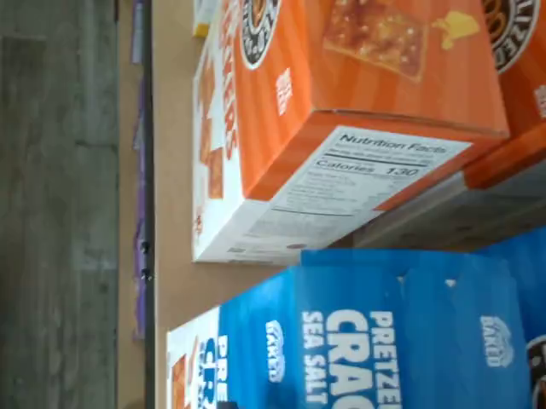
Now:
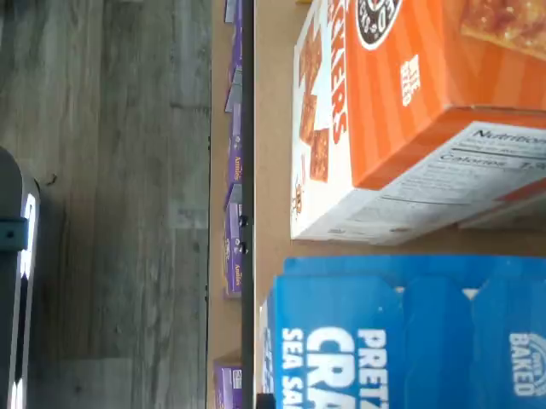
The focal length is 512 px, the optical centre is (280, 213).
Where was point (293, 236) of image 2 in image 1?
[195, 258]
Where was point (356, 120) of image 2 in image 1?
[244, 135]
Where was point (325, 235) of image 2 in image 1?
[226, 255]
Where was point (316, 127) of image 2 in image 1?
[212, 148]
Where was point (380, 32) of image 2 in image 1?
[260, 52]
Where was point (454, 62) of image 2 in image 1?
[317, 72]
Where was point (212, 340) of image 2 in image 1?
[121, 386]
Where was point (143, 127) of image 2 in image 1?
[45, 165]
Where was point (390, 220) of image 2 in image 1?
[285, 234]
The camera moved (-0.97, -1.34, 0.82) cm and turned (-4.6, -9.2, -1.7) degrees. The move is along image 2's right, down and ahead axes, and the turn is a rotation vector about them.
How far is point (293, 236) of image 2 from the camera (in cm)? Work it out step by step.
Same point in image 1: (195, 258)
Lens distortion: small
With the camera's turn undone = (195, 258) rotated by (4.6, 9.2, 1.7) degrees = (278, 215)
Disparity in y = 215 - 236 = -21 px
Pixels from centre = 215 - 213 = 2 px
Depth = (focal length * move down - pixels from centre * move ahead) / disparity = (512 * (-1.34) - 2 * 0.82) / (-21) = (-686.08 - 1.64) / (-21) = -687.72 / (-21) = 32.7 cm
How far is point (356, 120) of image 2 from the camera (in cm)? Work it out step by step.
Same point in image 1: (244, 135)
Lens distortion: small
With the camera's turn undone = (244, 135) rotated by (4.6, 9.2, 1.7) degrees = (330, 92)
Disparity in y = 92 - 120 = -28 px
Pixels from centre = 92 - 213 = -121 px
Depth = (focal length * move down - pixels from centre * move ahead) / disparity = (512 * (-1.34) - (-121) * 0.82) / (-28) = (-686.08 - (-99.22)) / (-28) = -586.86 / (-28) = 21.0 cm
